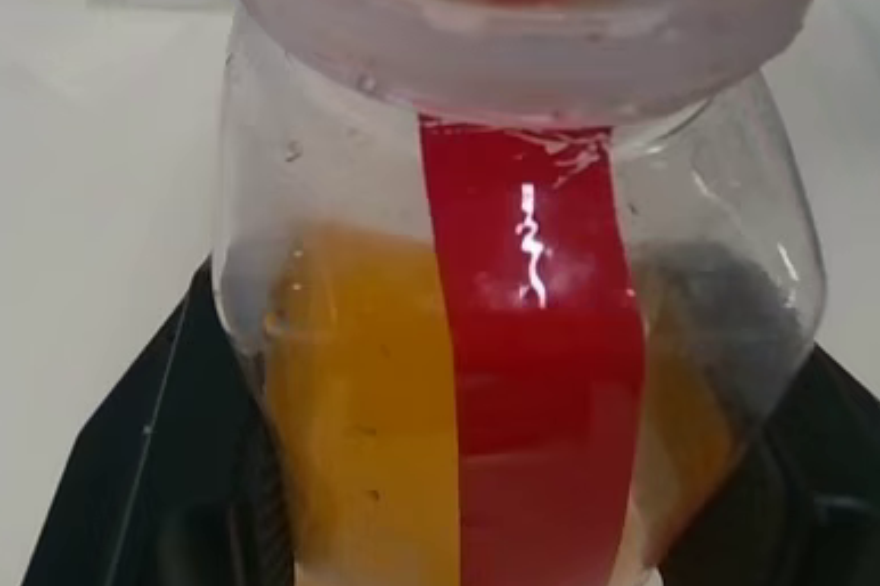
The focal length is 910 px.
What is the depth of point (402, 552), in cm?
6.5
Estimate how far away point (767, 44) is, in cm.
6.1
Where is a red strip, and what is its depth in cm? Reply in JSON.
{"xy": [546, 539], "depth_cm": 6.3}
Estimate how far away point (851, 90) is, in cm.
28.7
